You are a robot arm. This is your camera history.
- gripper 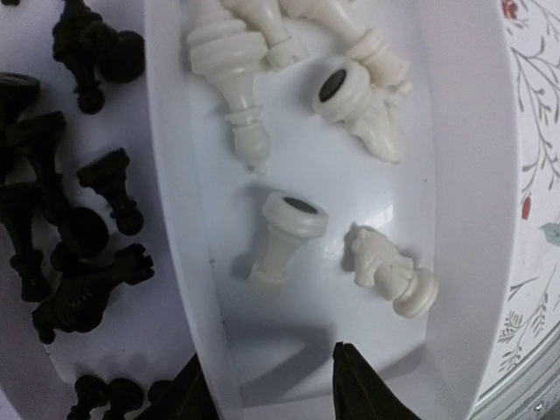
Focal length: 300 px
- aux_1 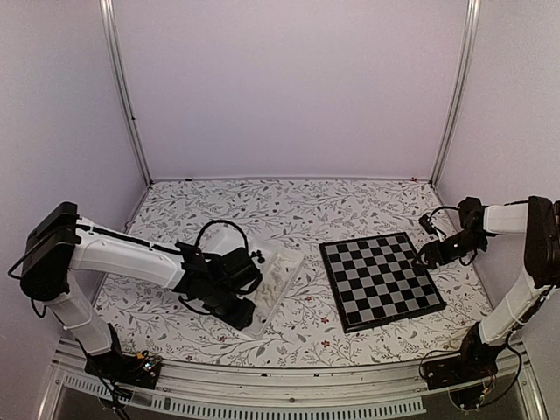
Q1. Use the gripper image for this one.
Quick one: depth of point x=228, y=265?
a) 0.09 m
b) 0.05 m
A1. a) 0.09 m

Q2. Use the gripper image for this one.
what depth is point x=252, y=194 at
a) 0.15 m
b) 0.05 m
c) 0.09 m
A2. c) 0.09 m

